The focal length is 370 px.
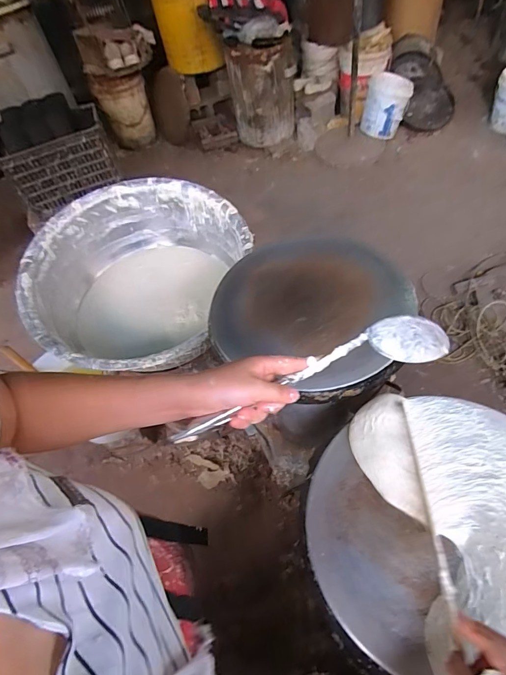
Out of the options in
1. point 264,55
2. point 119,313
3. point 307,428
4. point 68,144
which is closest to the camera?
point 307,428

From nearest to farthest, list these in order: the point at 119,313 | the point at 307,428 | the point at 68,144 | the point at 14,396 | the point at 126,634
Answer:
the point at 126,634 < the point at 14,396 < the point at 307,428 < the point at 119,313 < the point at 68,144

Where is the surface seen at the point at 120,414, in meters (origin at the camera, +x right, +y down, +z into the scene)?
(-0.132, 0.083, 0.383)

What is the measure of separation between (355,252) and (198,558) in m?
1.07

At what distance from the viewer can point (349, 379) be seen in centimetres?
58.6

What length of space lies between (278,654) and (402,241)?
1.89 metres

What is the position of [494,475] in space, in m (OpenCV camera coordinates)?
(0.328, 0.188, 0.447)

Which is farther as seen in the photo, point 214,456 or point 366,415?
point 214,456

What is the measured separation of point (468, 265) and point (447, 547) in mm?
1694

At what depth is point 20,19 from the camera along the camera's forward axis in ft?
6.91

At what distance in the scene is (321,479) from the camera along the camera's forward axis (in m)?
0.49

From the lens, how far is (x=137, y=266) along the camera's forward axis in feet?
3.86

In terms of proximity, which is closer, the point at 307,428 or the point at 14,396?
the point at 14,396

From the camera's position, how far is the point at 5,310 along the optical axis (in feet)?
7.36

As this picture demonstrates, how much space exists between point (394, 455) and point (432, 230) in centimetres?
184.4

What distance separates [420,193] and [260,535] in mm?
1990

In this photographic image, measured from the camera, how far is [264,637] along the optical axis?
1.00 m

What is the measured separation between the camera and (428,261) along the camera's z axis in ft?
6.04

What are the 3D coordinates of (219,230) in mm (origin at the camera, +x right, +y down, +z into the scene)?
(-84, -275, 1103)

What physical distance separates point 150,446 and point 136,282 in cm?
66.1

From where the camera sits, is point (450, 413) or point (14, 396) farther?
point (450, 413)

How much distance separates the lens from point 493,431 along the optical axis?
0.49 meters

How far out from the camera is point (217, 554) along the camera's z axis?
117.0 cm
